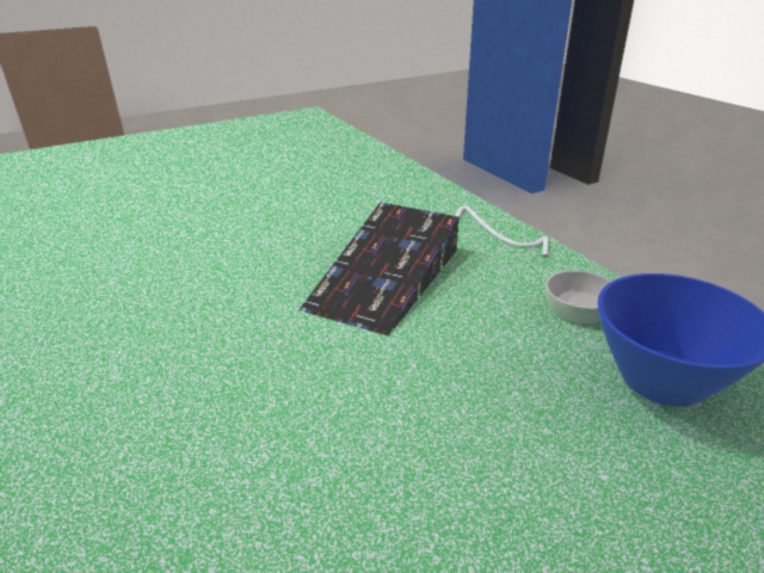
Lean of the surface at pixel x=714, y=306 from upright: 22 degrees
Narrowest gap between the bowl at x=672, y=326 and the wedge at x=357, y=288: 18.1 centimetres
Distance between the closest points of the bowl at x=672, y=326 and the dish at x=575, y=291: 3.0 centimetres
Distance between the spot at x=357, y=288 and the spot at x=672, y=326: 29.8 centimetres
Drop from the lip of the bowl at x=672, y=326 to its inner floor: 6.1 centimetres
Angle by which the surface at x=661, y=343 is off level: 60 degrees
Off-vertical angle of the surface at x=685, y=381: 24 degrees
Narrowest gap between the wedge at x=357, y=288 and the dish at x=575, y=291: 11.7 centimetres
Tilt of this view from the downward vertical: 58 degrees
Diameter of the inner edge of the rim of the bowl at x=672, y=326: 12.3 centimetres
